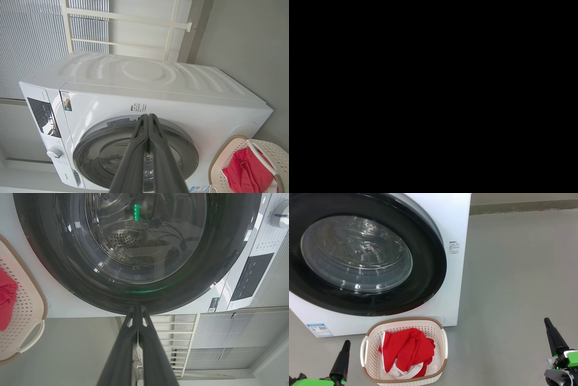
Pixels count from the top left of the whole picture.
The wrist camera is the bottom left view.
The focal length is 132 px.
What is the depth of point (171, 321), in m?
1.890
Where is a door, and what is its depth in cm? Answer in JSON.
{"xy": [53, 261], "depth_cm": 32.7}
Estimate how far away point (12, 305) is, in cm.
38.7
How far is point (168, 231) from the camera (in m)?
0.337
